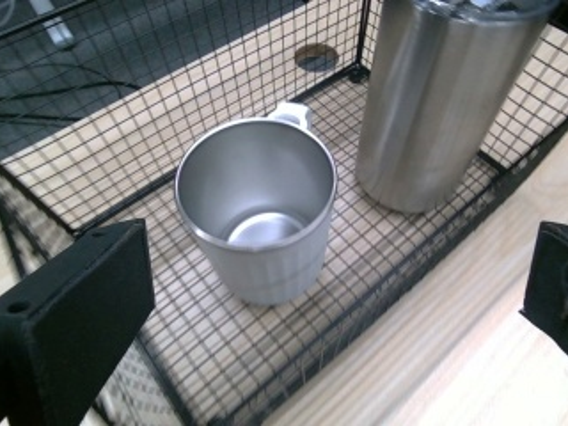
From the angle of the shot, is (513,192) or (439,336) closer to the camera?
(439,336)

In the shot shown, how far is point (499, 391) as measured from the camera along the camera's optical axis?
0.246 meters

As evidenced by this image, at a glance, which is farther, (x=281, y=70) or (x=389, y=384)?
(x=281, y=70)

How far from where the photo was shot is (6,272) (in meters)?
0.309

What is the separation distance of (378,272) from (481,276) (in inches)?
3.15

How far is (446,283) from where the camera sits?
11.25 inches

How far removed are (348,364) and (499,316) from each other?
11.6cm

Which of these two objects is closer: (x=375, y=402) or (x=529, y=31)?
(x=529, y=31)

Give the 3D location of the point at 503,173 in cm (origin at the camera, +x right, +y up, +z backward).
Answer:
(19.3, 3.5, -32.7)

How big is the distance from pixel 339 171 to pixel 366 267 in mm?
94

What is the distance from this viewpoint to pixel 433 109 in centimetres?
21.9

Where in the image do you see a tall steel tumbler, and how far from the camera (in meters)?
[437,98], 0.213 meters

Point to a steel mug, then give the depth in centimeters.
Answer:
[256,213], 31.2 centimeters

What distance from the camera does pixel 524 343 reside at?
0.260 m

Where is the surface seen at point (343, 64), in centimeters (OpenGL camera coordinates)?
(6.6, 16.3, -41.9)

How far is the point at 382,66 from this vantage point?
8.86 inches

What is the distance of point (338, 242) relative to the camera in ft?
1.003

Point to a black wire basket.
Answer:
(496,174)

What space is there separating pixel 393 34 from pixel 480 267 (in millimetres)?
188

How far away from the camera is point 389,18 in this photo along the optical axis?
0.668 ft
